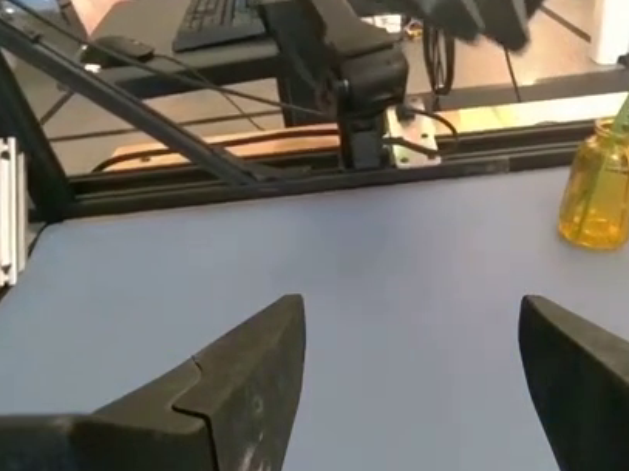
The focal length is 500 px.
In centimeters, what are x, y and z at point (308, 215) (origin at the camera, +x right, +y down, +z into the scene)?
(-0.5, -2.1, 54.0)

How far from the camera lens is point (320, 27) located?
1.686 ft

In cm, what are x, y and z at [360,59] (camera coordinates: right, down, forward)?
(4.7, -17.3, 48.6)

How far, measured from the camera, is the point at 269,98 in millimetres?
899

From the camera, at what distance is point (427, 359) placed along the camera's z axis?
14.39 inches

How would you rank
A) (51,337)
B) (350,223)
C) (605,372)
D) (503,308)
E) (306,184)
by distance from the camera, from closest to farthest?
(605,372) < (503,308) < (51,337) < (350,223) < (306,184)

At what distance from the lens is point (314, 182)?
0.568m

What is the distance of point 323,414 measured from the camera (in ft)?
1.127

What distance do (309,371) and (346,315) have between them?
0.197 ft

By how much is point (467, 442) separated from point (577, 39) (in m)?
3.684

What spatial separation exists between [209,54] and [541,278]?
2.208 feet

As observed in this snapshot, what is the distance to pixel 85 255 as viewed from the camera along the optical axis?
21.43 inches

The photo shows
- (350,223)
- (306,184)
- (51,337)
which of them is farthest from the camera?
(306,184)

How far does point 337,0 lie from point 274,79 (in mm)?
367

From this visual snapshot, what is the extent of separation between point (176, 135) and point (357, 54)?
0.211m

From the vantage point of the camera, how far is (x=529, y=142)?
0.573 m

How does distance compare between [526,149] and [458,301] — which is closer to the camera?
[458,301]

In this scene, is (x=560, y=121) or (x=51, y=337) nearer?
(x=51, y=337)

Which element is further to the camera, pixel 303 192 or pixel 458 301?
pixel 303 192

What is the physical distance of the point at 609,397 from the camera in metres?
0.068

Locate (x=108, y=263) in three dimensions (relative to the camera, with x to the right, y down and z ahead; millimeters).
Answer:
(-205, 28, 527)

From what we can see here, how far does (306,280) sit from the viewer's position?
1.500 ft

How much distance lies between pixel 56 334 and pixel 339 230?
0.881ft
